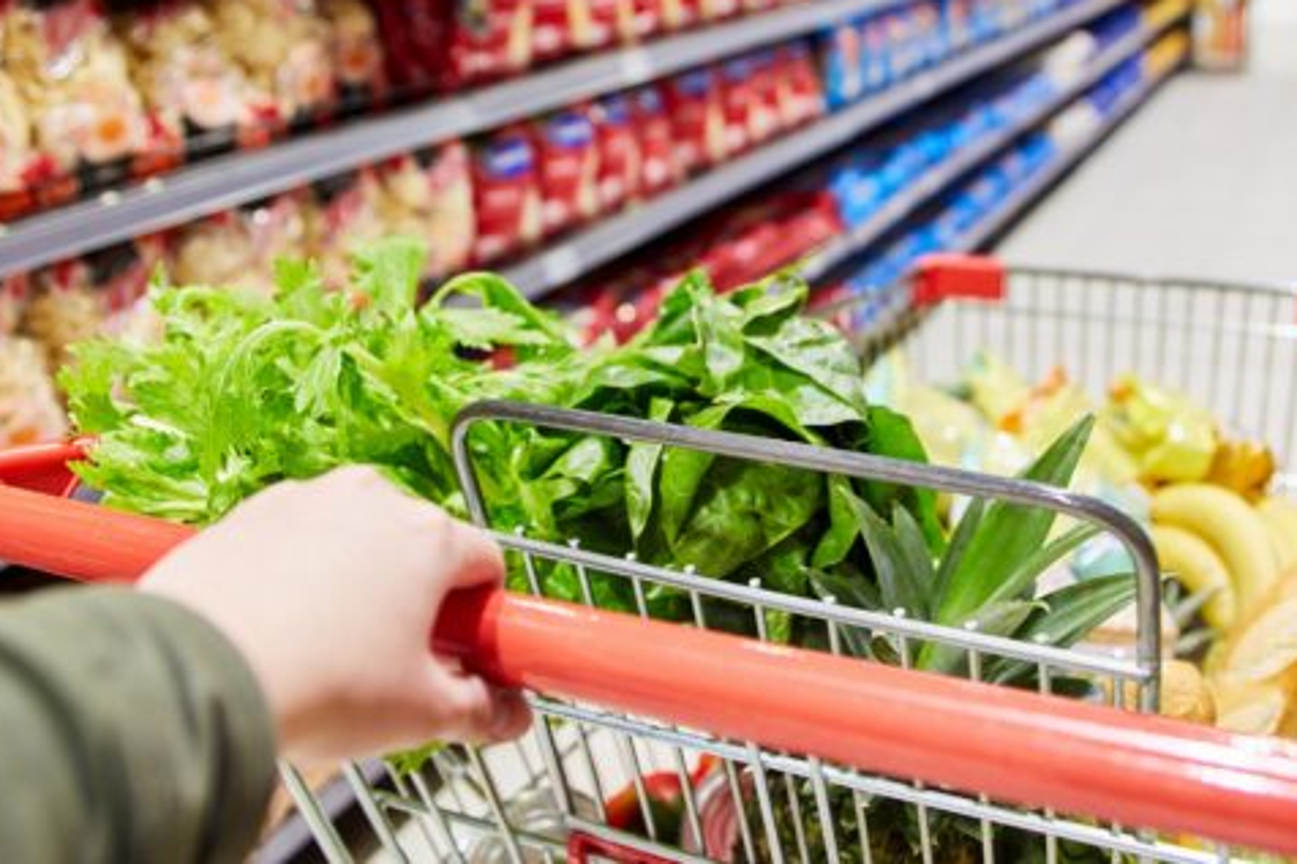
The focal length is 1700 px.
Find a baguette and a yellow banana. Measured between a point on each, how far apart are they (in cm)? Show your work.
Baguette: pixel (1295, 641), depth ≈ 109.2 cm
Yellow banana: pixel (1224, 532), depth ≈ 130.8 cm
Offset across the image ≈ 5.2 cm
Depth offset = 130.8 - 109.2 = 21.6 cm
Straight-line distance = sqrt(offset across the image^2 + depth offset^2) = sqrt(5.2^2 + 21.6^2) = 22.2 cm
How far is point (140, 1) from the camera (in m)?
1.60
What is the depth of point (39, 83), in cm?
144.6
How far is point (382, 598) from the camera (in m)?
0.68
